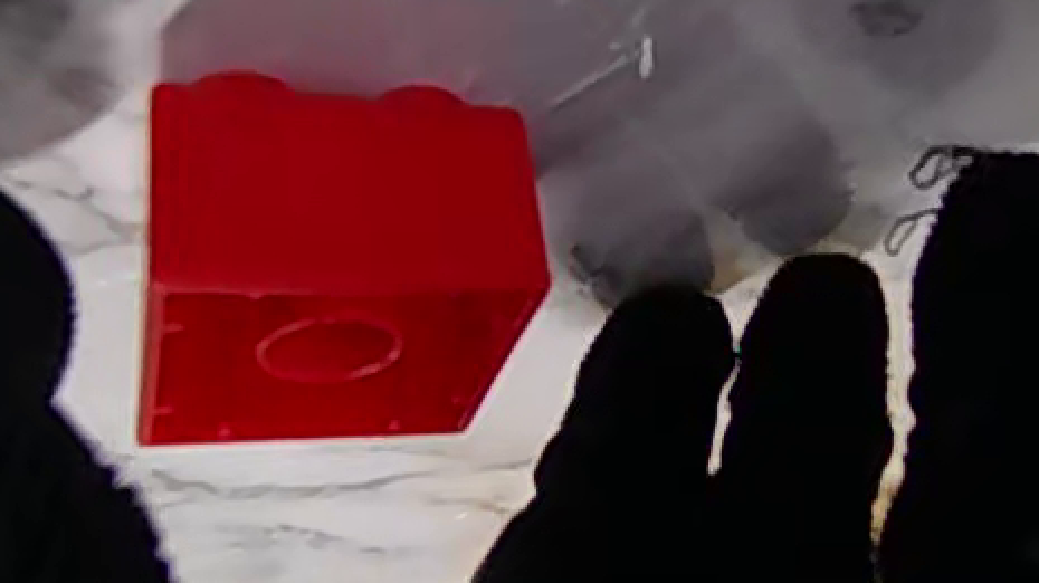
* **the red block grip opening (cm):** 3.1
